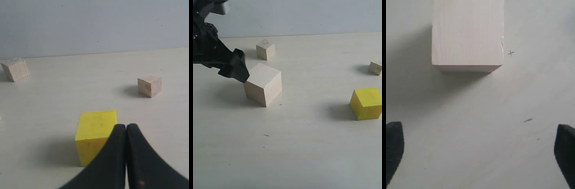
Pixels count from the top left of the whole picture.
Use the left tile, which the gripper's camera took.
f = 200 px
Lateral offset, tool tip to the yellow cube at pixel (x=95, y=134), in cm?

left: 4.1 cm

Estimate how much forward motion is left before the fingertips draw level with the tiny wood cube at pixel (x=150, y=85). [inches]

12.1 in

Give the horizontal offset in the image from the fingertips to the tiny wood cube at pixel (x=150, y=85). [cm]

right: 6.0 cm

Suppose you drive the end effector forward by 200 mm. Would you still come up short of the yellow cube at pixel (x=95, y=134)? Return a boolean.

false

